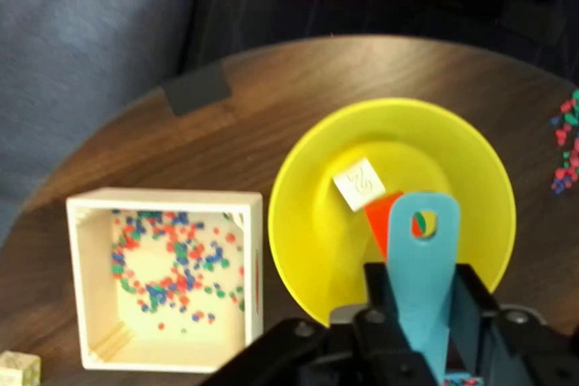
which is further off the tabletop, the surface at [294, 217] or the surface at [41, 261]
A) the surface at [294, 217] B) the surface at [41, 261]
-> A
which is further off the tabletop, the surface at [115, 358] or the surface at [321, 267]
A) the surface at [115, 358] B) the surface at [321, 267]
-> A
